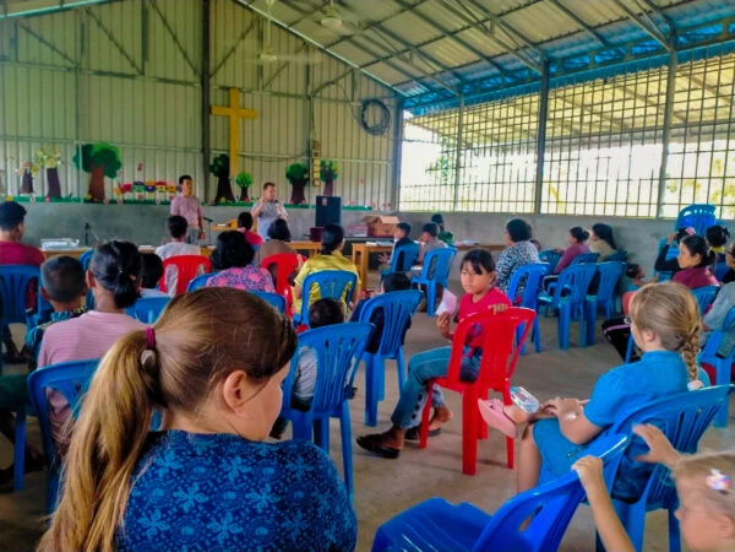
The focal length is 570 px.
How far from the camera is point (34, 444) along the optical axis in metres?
2.73

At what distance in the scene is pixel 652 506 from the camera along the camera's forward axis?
1751 mm

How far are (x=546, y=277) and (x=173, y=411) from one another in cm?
554

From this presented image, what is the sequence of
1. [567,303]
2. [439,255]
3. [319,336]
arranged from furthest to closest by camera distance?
[439,255] > [567,303] > [319,336]

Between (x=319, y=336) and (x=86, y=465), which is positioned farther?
(x=319, y=336)

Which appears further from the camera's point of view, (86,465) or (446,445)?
(446,445)

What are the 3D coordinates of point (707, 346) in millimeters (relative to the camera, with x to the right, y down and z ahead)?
(1950, 404, 3279)

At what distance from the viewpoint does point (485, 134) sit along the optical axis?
10609 millimetres

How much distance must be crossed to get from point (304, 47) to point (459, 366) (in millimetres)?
11146

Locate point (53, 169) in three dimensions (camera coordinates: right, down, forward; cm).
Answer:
(-535, -180, 973)

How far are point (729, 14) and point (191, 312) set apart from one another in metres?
7.95

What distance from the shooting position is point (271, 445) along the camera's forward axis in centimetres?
84

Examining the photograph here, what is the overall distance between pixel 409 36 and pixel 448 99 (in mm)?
1616

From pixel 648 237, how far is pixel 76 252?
254 inches

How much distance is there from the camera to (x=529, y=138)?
9.62 m

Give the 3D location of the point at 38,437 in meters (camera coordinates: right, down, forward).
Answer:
(-1.63, 0.80, 2.83)

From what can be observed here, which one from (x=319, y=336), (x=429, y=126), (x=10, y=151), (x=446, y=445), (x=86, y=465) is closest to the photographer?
(x=86, y=465)

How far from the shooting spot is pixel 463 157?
11.1 meters

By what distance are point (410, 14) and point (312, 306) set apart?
334 inches

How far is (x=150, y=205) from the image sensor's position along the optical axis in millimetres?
9680

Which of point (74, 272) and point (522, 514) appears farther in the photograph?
point (74, 272)

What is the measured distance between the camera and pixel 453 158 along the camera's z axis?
451 inches

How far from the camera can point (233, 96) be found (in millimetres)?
11422
